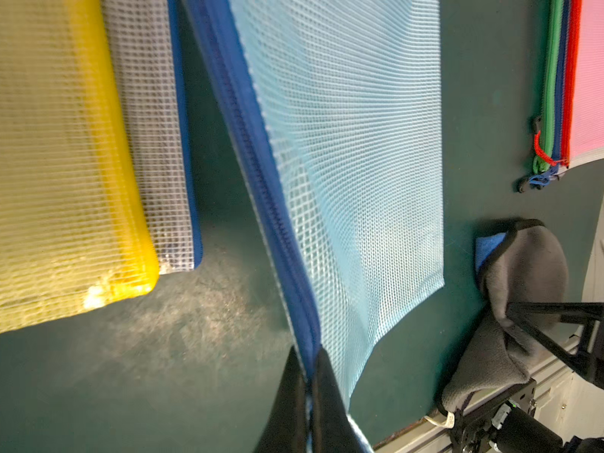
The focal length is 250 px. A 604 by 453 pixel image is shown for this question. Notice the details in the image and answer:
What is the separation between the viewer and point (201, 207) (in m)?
0.146

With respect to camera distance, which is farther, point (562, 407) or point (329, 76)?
point (562, 407)

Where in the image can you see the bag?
[353,157]

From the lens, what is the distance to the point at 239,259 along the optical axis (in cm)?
16.1

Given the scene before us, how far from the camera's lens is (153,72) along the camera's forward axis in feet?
0.389

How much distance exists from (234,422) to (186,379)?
0.051m

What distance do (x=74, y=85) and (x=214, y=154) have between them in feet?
0.195

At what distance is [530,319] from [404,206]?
0.209 meters

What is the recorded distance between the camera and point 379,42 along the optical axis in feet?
0.508

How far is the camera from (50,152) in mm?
106

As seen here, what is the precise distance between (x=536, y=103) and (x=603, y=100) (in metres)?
0.149

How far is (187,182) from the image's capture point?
0.438 ft

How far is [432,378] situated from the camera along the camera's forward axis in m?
0.283

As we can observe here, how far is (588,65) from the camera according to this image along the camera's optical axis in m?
0.288

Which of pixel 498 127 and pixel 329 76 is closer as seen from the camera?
pixel 329 76

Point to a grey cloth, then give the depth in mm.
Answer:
(521, 270), 283 mm

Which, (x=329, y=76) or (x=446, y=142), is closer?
(x=329, y=76)

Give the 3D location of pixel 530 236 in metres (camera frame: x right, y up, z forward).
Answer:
(0.265, -0.011, 0.281)

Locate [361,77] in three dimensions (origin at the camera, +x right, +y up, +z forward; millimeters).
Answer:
(36, 84, 150)
